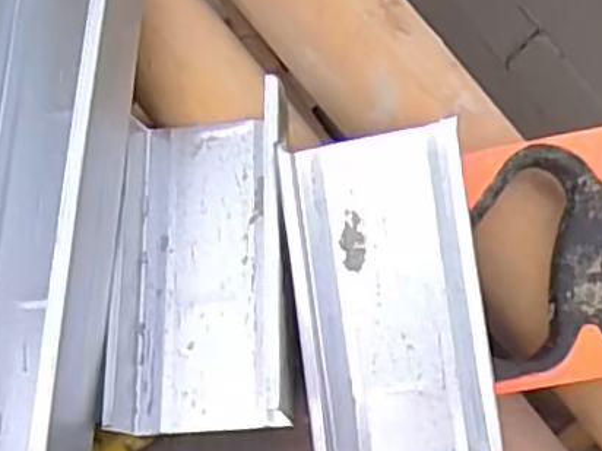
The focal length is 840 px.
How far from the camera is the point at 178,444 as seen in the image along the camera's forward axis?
0.39 metres

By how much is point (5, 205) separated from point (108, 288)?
0.260ft

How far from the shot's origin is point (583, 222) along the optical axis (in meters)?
0.38

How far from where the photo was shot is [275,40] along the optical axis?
0.44 metres

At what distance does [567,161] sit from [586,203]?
21 millimetres

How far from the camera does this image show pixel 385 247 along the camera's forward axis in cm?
38.3

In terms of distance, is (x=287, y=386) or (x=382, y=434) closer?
(x=287, y=386)

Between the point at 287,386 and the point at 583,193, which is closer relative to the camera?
the point at 287,386

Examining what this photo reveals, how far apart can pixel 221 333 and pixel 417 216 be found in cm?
10.4

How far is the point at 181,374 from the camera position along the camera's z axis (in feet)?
1.24

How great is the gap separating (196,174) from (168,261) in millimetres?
47

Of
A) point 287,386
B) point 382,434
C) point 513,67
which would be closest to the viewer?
point 287,386

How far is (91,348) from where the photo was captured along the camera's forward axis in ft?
1.14

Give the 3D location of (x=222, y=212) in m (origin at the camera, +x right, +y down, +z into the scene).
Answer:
(-0.037, -0.006, 0.403)

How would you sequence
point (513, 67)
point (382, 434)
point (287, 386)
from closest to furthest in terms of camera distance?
point (287, 386) → point (382, 434) → point (513, 67)

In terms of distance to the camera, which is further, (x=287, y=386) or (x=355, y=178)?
(x=355, y=178)

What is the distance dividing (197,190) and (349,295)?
3.62 inches

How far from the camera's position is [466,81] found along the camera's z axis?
0.42 meters

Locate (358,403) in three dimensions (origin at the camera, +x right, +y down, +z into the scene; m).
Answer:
(0.026, 0.080, 0.379)

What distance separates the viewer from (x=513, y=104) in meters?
1.22

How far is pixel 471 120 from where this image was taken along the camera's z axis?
1.338 feet

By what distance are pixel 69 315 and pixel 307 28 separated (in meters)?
0.19

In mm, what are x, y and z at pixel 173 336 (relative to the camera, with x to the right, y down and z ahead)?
(-58, 51, 385)
